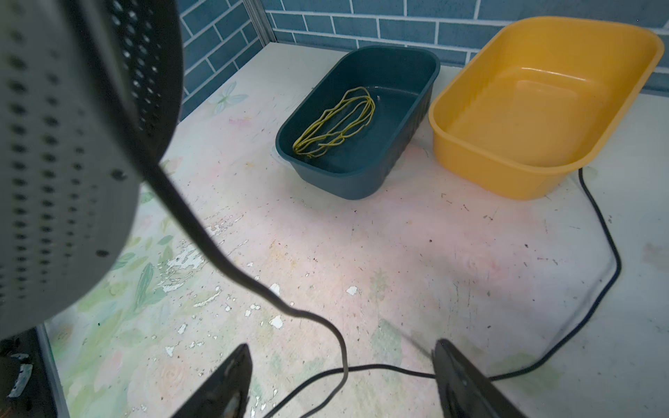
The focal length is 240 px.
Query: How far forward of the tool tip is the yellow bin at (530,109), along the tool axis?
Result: 0.292 m
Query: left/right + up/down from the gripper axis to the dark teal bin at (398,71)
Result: 0.101 m right, 0.115 m up
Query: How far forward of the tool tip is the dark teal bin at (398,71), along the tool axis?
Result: 0.384 m
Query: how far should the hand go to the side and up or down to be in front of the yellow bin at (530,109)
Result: 0.268 m right, 0.068 m up
